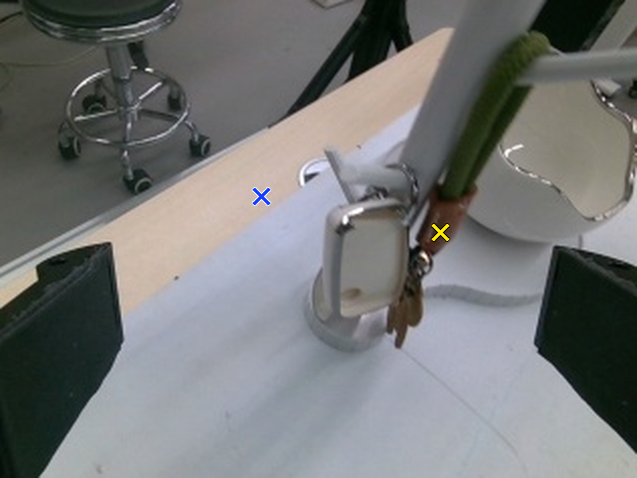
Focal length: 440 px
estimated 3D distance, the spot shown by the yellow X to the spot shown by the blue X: 20.6 cm
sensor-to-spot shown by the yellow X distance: 19.2 cm
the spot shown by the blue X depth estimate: 36.8 cm
